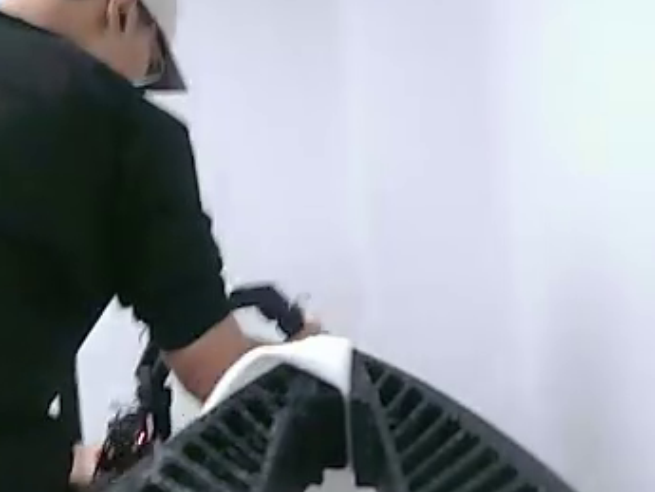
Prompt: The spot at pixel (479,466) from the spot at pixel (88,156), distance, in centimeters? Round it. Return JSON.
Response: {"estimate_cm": 69}

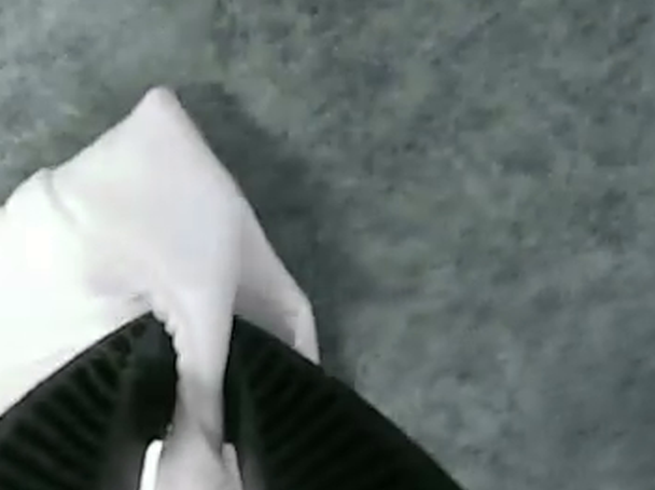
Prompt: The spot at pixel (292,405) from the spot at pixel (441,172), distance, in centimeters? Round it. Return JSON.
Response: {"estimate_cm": 4}

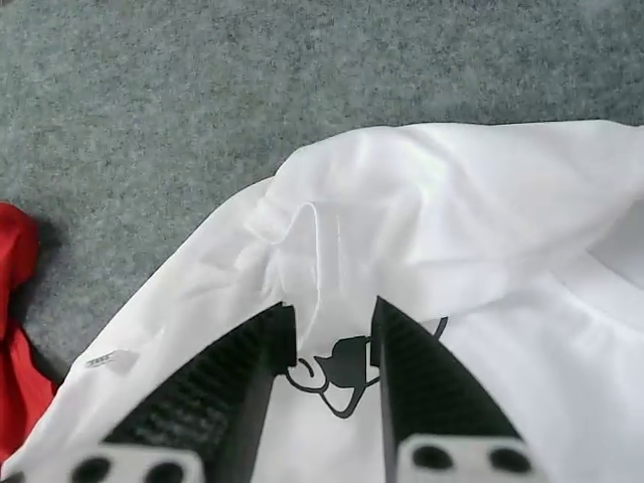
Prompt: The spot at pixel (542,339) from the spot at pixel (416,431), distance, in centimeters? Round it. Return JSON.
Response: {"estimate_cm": 10}

